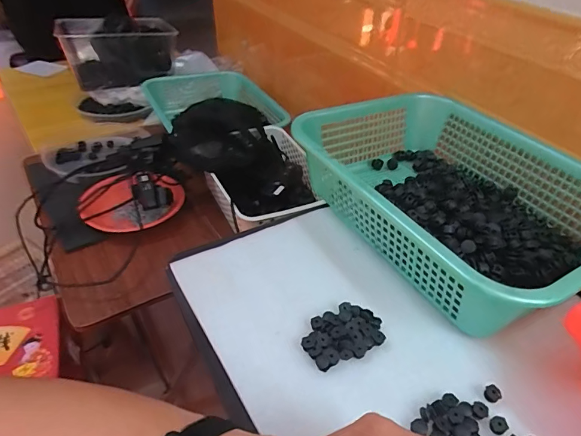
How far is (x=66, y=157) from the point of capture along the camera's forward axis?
995mm

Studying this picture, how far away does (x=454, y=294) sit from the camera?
384 millimetres

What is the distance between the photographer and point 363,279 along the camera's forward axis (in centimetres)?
46.3

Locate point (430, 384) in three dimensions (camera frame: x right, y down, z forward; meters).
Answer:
(0.128, 0.152, 0.365)

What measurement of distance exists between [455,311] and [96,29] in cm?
131.6

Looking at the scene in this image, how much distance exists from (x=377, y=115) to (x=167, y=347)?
89.7 cm

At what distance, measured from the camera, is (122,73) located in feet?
4.004

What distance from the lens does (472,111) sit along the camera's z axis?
612mm

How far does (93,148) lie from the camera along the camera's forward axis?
1040mm

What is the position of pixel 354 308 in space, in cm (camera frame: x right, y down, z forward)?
(6.6, 9.3, 41.8)

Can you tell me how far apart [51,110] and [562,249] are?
47.57 inches

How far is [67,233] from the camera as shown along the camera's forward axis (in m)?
0.805

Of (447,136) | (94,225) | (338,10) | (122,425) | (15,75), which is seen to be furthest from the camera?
(15,75)

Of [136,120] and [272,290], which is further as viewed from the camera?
[136,120]

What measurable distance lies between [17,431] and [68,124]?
3.274 feet

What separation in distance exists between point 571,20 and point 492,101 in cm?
14.3

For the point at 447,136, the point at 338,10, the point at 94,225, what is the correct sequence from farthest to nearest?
the point at 338,10
the point at 94,225
the point at 447,136

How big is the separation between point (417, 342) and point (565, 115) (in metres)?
0.356

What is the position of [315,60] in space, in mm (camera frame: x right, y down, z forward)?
(76, -474, 1237)

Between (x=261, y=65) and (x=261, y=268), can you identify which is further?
(x=261, y=65)

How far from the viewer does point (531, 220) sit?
53.1 cm

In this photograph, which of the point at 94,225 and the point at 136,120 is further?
the point at 136,120

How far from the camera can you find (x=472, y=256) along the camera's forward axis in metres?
0.457
